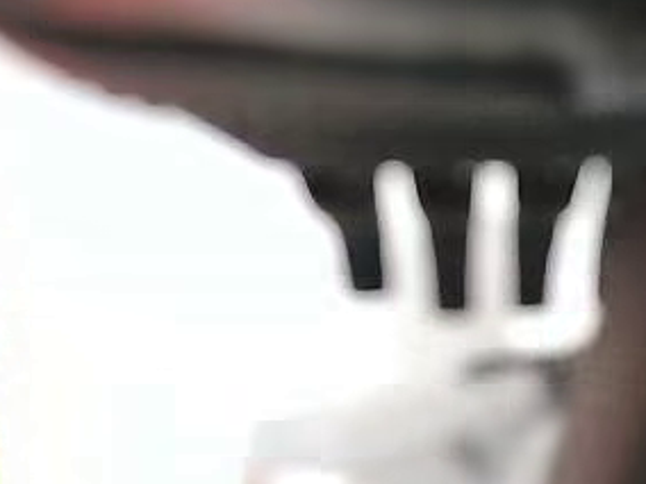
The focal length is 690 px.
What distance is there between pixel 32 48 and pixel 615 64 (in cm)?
4.2

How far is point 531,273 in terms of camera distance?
16.6 centimetres

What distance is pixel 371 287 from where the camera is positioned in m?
0.176

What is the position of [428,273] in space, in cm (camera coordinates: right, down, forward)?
(2.7, 0.8, 17.9)

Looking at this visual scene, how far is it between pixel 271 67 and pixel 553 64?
0.070 feet

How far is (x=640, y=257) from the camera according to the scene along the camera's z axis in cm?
6.3

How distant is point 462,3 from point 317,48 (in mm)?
12

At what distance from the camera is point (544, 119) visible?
0.197ft

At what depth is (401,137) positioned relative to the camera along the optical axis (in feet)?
0.229

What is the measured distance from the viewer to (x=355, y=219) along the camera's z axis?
5.75 inches

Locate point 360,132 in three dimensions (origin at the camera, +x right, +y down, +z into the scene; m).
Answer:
(0.004, -0.010, 0.070)

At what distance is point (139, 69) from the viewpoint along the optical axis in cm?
6.1

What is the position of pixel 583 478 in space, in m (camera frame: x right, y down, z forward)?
(0.027, 0.025, 0.067)

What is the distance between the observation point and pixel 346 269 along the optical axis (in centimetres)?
17.2

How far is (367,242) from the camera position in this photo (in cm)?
15.7
